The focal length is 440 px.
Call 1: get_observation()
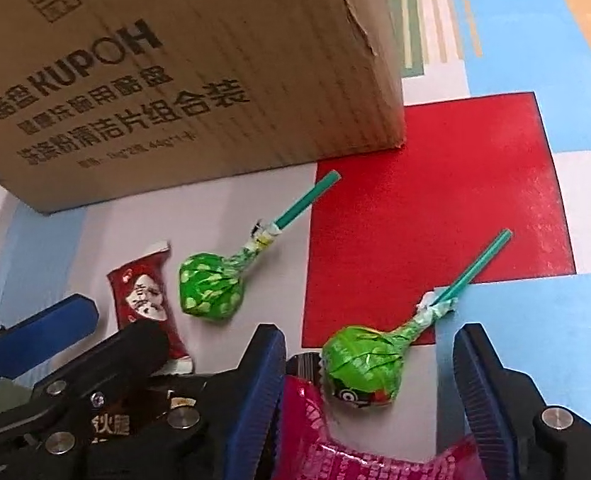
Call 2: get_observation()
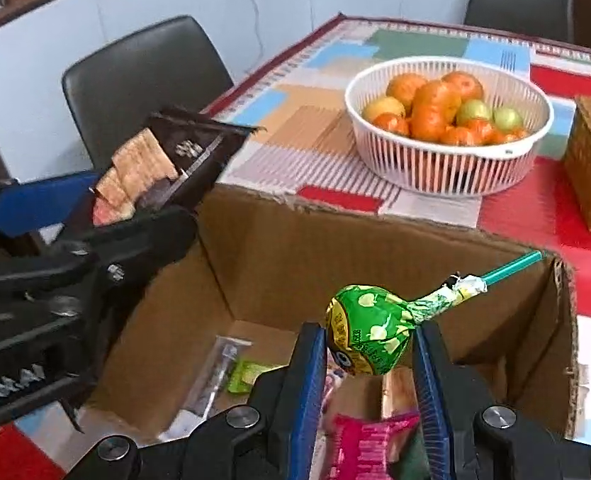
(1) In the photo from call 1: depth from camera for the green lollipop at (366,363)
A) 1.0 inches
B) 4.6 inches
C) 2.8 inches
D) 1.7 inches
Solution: B
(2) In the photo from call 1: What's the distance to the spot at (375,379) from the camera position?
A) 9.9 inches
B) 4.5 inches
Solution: B
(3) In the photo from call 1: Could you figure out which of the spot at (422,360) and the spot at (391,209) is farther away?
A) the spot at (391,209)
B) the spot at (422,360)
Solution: A
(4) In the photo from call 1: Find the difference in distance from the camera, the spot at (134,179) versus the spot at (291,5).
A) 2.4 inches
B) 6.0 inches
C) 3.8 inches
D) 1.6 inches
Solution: C
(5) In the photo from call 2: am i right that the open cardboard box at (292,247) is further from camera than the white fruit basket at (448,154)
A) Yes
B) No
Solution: B
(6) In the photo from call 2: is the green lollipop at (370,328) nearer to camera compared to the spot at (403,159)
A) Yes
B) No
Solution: A
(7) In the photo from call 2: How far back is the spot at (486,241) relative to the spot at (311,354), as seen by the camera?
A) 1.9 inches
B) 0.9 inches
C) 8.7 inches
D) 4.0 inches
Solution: D
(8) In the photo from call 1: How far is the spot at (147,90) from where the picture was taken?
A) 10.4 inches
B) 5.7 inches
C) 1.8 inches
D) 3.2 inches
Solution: B
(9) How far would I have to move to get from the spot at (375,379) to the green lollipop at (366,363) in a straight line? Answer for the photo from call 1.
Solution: 0.2 inches.
